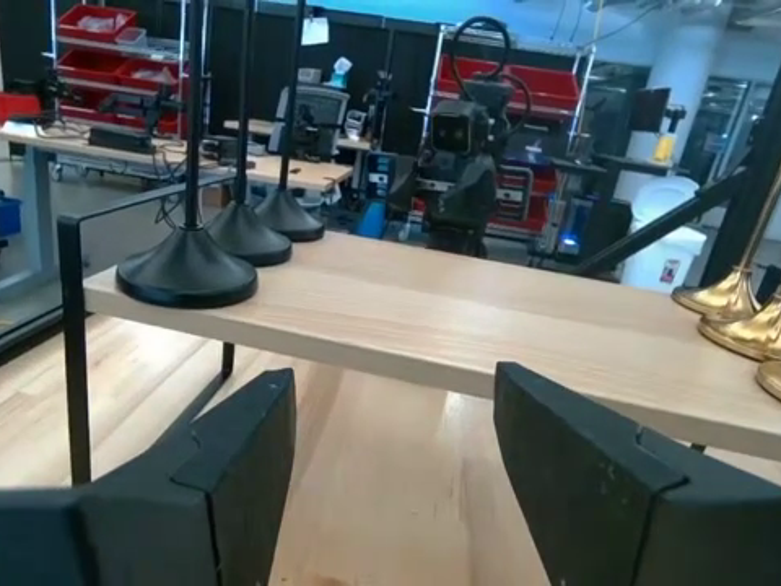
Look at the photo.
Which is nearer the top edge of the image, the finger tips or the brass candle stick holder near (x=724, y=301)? the brass candle stick holder near (x=724, y=301)
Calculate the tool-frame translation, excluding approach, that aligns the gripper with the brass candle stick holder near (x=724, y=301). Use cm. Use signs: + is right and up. (23.6, -6.5)
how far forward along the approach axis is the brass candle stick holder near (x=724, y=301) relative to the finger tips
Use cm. 22.7
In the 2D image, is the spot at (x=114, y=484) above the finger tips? no
